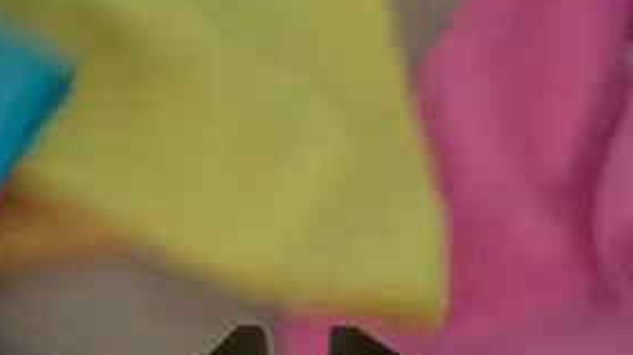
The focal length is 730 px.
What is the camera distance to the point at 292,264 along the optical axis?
194 millimetres

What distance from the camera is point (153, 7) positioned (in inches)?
7.28

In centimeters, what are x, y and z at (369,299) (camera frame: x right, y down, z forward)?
(1.4, 3.3, 19.8)

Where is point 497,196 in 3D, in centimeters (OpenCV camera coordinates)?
(5.4, 0.6, 22.6)

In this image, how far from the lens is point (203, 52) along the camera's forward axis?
0.186 m

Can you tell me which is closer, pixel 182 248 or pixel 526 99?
pixel 182 248

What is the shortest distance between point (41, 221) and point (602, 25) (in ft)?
0.576

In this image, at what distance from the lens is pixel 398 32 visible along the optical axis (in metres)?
0.251

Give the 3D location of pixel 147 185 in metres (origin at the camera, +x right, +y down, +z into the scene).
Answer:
(-0.047, 0.002, 0.196)

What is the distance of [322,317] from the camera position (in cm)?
19.9

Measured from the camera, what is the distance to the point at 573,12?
230mm

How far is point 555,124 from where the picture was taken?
0.231m

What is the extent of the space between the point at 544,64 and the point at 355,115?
6.5cm

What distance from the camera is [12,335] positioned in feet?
0.691

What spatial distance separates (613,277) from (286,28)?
119 millimetres

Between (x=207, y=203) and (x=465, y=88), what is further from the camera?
(x=465, y=88)

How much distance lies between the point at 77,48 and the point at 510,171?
13.2 centimetres

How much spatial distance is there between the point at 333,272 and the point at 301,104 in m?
0.046

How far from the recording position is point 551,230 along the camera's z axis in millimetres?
222

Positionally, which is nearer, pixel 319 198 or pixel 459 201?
pixel 319 198
